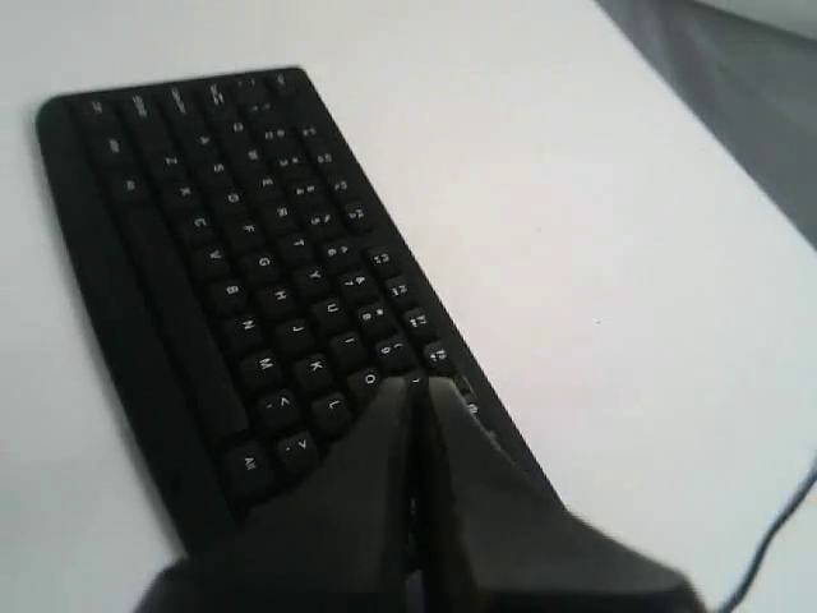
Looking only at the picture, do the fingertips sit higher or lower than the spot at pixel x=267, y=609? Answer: higher
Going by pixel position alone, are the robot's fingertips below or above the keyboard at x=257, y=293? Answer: below
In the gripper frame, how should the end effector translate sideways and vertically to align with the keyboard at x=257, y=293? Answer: 2.6 in left, 1.2 in down
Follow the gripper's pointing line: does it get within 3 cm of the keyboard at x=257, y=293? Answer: no
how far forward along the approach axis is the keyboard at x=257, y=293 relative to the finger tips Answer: about 6.4 in
